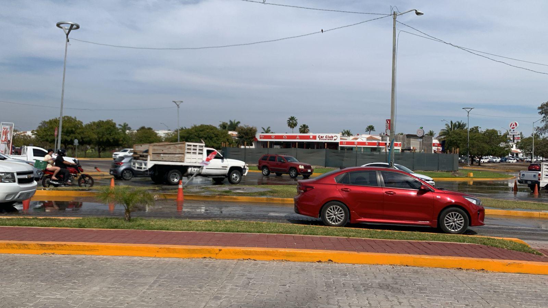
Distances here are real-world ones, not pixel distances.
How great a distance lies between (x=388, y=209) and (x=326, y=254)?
3526mm

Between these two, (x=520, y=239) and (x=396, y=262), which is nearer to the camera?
(x=396, y=262)

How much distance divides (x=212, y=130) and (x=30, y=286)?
71478 mm

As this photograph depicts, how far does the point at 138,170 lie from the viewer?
2109 cm

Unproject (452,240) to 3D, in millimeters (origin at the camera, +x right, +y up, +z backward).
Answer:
(3463, -1673, -8539)

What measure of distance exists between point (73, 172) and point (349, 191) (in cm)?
1266

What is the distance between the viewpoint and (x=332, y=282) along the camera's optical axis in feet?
19.6

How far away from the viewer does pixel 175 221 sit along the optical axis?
9625 millimetres

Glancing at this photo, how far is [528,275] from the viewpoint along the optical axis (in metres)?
6.79

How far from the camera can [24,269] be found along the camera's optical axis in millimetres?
6207

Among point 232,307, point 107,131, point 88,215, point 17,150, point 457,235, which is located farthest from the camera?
point 107,131

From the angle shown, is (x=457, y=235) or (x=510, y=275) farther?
(x=457, y=235)

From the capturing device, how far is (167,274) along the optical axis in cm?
611

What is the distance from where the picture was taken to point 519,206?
16.5m

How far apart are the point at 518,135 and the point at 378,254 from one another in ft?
181

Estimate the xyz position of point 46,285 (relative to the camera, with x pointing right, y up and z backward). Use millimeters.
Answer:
(-2860, -1656, -5516)

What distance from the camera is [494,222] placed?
13.0 metres

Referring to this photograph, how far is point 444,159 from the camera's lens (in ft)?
146

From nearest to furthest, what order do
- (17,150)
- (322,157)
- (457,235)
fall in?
1. (457,235)
2. (17,150)
3. (322,157)

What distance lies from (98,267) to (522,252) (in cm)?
707

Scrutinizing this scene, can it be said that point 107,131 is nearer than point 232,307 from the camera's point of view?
No

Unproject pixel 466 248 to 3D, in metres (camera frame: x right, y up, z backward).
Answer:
(3.43, -1.68, -7.84)

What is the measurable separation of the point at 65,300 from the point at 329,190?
6383mm
